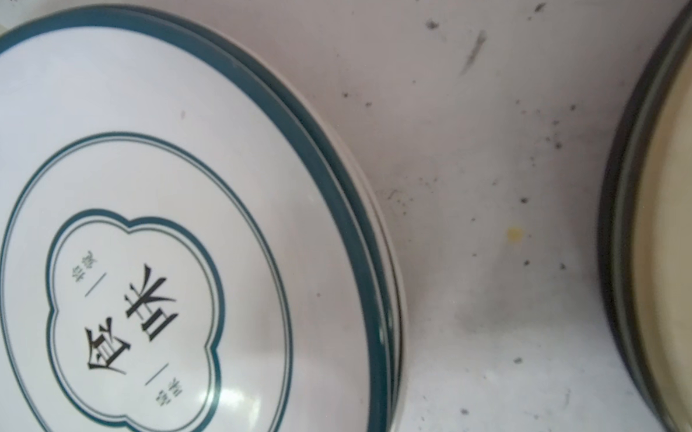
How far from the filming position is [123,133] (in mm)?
120

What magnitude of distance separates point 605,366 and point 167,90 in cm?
14.5

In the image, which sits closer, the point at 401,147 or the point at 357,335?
the point at 357,335

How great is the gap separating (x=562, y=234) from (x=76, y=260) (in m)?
0.156

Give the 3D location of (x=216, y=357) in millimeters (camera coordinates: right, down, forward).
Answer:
(-41, 42, 119)

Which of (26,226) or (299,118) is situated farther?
(26,226)

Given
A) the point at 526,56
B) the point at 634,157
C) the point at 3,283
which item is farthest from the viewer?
the point at 3,283

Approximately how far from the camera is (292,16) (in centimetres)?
12.9

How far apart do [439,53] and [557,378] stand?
96mm

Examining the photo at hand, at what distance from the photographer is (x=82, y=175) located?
128 millimetres

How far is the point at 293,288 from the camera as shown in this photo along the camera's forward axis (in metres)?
0.111

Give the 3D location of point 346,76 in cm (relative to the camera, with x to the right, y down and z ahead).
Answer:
(0.0, -4.0, 12.7)

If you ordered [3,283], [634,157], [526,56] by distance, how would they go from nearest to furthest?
[634,157]
[526,56]
[3,283]

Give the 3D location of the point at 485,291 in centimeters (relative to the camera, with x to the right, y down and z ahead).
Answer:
(4.2, 2.2, 12.2)

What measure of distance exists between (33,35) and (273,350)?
0.112m

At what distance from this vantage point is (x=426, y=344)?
0.127 metres

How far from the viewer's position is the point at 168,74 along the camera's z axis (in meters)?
0.107

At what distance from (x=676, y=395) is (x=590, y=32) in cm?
8.4

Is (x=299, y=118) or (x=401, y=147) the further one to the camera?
(x=401, y=147)

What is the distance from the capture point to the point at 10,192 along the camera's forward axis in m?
0.132

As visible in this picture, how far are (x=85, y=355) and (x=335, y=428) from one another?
0.093 m

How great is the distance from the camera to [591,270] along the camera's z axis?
11.5cm

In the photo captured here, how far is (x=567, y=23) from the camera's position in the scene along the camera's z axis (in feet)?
0.371
